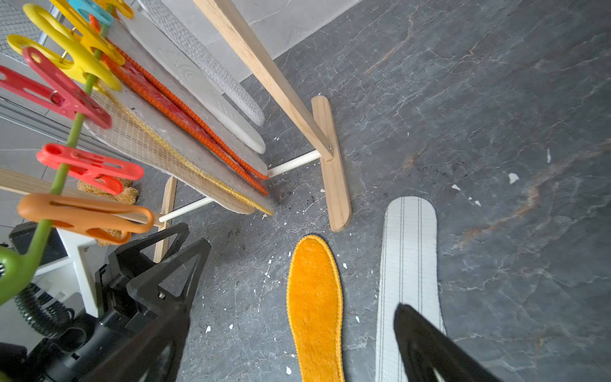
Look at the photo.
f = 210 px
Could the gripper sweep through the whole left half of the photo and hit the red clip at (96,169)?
Yes.
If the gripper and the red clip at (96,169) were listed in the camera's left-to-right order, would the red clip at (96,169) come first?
Yes.
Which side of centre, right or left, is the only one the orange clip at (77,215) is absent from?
Right.
